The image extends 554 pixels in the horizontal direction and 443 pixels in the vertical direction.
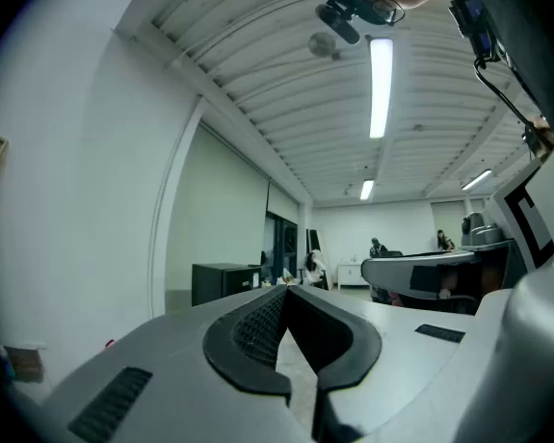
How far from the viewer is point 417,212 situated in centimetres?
338.8

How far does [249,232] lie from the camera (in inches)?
89.54

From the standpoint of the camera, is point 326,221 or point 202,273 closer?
point 202,273

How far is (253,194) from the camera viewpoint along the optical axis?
241.0 cm

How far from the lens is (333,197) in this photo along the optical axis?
4.513 metres

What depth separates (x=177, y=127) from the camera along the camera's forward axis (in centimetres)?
106.7

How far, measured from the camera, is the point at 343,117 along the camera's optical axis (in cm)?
162.1

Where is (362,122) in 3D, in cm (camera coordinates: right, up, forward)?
(123.1, 142.5, 164.6)

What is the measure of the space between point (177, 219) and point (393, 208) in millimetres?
5261

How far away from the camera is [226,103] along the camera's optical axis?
56.05 inches

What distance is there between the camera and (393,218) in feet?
12.225

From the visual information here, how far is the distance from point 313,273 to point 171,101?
3844mm

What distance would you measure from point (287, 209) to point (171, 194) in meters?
2.838

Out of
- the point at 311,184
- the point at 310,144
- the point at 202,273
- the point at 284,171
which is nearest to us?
the point at 202,273

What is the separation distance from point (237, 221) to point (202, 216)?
577 millimetres

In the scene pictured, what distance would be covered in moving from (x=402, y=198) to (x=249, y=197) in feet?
14.347

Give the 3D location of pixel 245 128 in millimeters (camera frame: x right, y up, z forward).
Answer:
(-445, 1270, 1759)

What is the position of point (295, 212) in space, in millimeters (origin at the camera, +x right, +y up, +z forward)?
(527, 263, 4145)

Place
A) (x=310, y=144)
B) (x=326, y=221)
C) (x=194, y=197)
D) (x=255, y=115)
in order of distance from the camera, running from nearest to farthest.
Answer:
(x=194, y=197) → (x=255, y=115) → (x=310, y=144) → (x=326, y=221)

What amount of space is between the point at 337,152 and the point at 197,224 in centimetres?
255.2

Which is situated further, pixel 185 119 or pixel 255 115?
pixel 255 115

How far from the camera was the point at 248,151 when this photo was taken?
6.897 ft

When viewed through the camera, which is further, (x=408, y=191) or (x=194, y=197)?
(x=408, y=191)
